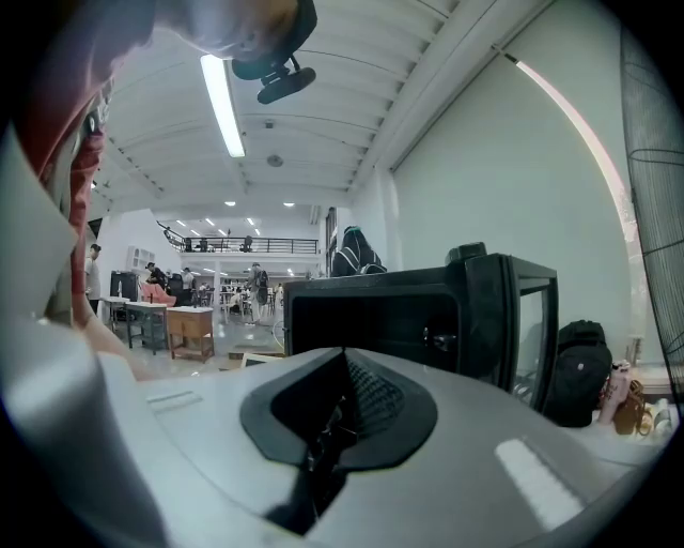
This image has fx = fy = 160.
Input: the surface at column 296, row 130 further from lens than the surface at column 369, row 181
Format: JSON
Output: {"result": false}
Input: So how far away from us is the surface at column 398, row 170 in this picture (cm)? Format: JSON
Output: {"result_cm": 179}
Input: what's the real distance the surface at column 369, row 181 to the surface at column 218, row 147
(in cm) Format: JSON
Output: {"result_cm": 215}
